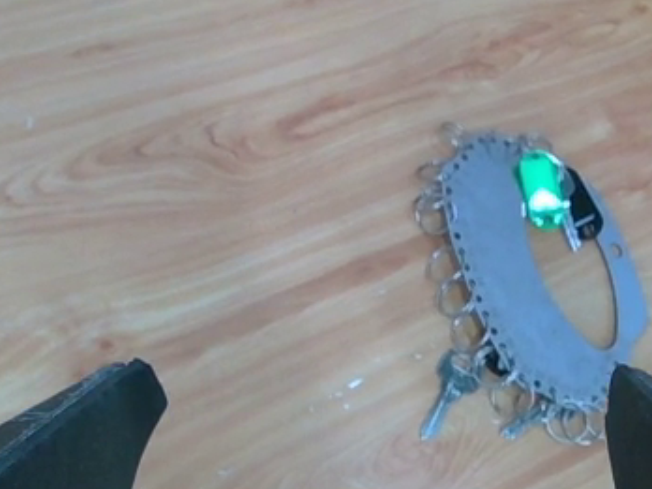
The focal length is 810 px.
What's the depth of pixel (413,178) in this frame?

approximately 47.3 centimeters

Tell me the distance from the camera to pixel (251,235).

approximately 43.8 centimeters

Estimate the distance from the camera to pixel (480,103).

approximately 50.5 centimeters

How far do you reckon pixel (413,113) is from pixel (413,178)?

approximately 4.5 centimeters

Along the viewing direction, how far away is pixel (413,113)?

approximately 49.2 centimeters

Range to pixel (328,349)?

approximately 42.0 centimeters

Range to pixel (107,117)?

approximately 45.0 centimeters

I'm wondering how far pixel (328,349) is from pixel (251,235).

approximately 7.4 centimeters

